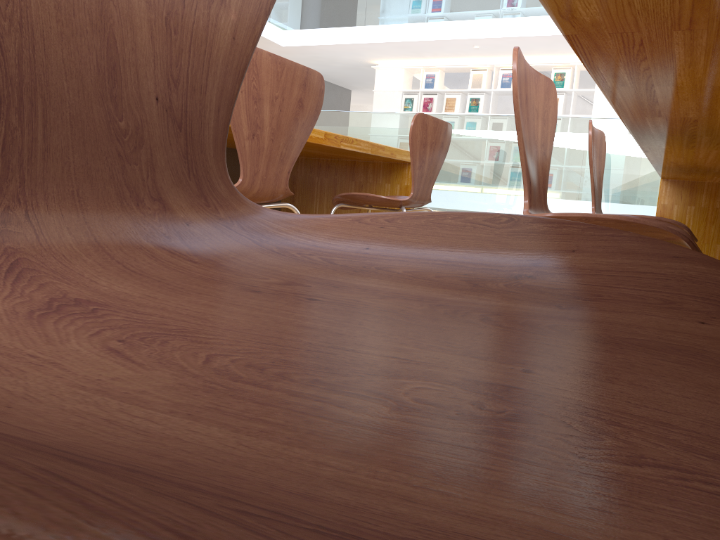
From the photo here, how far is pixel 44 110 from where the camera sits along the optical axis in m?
0.26

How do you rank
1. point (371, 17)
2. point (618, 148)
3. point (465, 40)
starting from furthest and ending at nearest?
point (371, 17), point (465, 40), point (618, 148)

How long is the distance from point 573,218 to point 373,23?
7833 mm

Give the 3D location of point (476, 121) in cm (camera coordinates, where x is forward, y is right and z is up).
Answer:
(288, 54, 69)

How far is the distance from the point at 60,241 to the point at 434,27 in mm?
8141

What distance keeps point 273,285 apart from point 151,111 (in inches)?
4.4

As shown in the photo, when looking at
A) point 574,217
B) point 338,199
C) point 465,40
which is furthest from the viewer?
point 465,40

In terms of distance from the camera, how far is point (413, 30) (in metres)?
7.87

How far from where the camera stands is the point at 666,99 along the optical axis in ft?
2.62

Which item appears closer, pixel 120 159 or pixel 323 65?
pixel 120 159

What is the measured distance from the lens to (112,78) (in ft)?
0.94

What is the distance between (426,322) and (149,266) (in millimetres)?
123

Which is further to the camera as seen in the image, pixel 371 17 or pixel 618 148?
pixel 371 17

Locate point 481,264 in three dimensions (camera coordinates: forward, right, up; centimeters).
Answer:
(34, 7, 0)

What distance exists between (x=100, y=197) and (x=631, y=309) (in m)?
0.23

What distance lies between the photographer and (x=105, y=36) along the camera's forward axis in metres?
0.28

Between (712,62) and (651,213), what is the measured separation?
2224 millimetres

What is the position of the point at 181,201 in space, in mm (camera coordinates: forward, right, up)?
(320, -92, 35)

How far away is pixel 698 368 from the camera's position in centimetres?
18

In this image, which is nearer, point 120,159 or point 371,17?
point 120,159

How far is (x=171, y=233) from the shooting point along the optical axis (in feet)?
0.99

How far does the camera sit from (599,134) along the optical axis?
221 centimetres

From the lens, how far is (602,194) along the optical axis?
106 inches
